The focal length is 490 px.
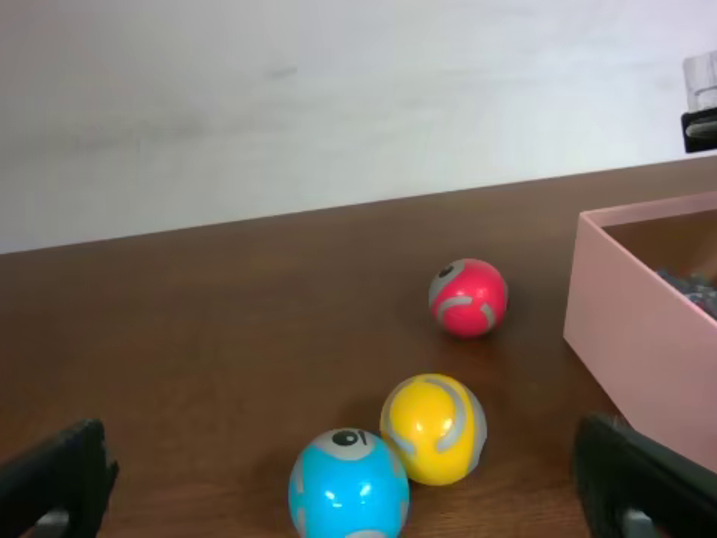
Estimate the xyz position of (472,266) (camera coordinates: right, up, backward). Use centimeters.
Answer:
(8.4, 0.2, -35.9)

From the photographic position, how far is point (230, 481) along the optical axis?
290mm

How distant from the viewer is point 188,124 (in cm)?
56.1

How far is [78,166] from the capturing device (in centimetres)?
57.4

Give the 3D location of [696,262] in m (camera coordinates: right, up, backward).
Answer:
(0.228, 0.005, -0.329)

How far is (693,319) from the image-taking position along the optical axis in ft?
0.731

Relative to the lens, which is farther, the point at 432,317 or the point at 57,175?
the point at 57,175

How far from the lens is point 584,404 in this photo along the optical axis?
30.9 cm

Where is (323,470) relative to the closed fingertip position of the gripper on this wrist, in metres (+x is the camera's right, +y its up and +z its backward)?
(-0.013, -0.059, -0.128)

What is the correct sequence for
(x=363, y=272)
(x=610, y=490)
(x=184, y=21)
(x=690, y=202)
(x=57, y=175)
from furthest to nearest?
(x=57, y=175)
(x=184, y=21)
(x=363, y=272)
(x=690, y=202)
(x=610, y=490)

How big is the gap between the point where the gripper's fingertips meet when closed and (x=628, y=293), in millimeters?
236

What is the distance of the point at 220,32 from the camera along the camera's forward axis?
520mm

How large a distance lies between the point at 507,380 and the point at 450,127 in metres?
0.353

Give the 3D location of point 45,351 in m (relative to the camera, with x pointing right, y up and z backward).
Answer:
(-0.281, -0.074, -0.426)

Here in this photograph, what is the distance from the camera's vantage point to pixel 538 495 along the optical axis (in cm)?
26.0

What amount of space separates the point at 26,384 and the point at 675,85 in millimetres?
747

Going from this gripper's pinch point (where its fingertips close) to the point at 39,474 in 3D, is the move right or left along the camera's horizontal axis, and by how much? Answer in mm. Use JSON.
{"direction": "left", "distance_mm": 46}

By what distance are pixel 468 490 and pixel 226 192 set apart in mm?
459

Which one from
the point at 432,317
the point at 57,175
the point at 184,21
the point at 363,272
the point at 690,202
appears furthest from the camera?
the point at 57,175

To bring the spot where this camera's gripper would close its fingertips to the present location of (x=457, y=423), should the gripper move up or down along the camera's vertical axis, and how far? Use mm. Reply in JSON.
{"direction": "down", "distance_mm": 45}

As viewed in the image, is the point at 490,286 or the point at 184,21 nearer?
the point at 490,286

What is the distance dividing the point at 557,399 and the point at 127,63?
1.762 ft

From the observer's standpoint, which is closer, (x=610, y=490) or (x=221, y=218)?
(x=610, y=490)

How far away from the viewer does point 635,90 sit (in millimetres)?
580

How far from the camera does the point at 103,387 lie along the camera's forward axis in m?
0.375

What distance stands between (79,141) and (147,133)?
8.1cm

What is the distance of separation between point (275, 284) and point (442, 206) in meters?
0.230
